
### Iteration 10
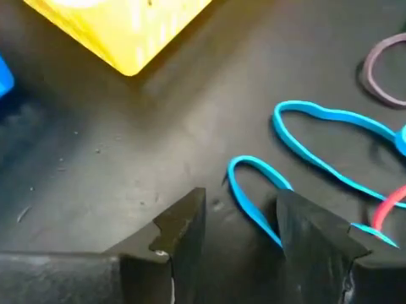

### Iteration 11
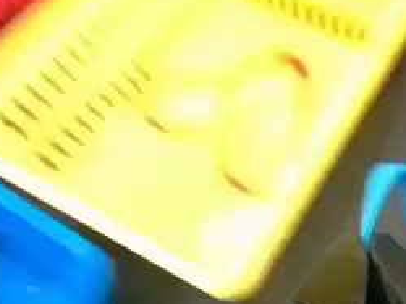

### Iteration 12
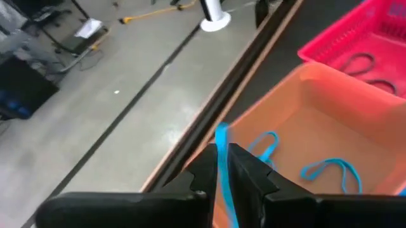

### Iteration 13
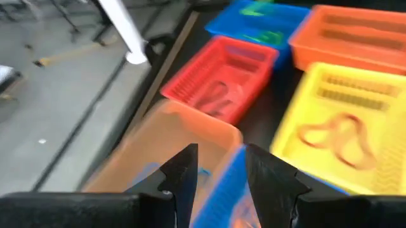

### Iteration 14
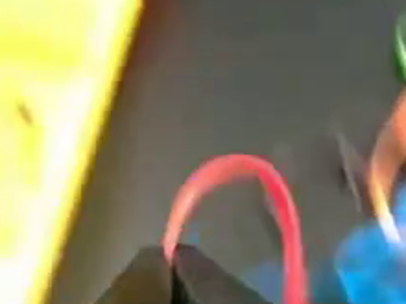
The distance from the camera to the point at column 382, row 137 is 27 centimeters.
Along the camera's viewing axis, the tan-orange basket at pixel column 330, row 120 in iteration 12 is 24 centimeters out.
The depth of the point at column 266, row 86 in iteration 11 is 24 centimeters.
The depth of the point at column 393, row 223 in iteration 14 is 24 centimeters.
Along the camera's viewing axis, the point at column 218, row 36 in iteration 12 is 176 centimeters out.
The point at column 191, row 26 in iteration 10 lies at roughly 13 centimeters from the camera.
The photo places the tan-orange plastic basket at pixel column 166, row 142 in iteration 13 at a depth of 32 centimeters.
